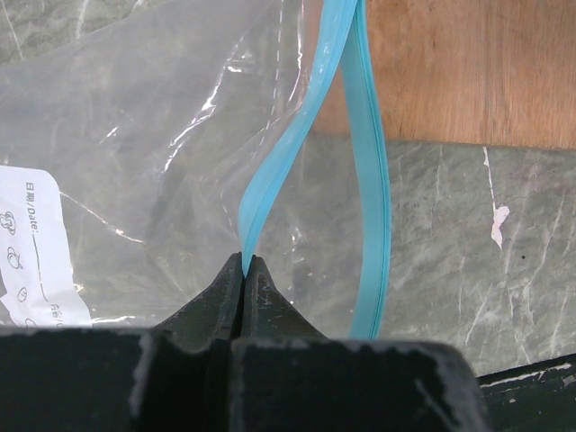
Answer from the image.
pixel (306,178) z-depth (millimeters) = 289
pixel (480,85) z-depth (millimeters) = 281
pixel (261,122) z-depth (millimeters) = 281
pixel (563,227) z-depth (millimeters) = 314
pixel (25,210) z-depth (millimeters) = 271
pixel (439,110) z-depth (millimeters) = 280
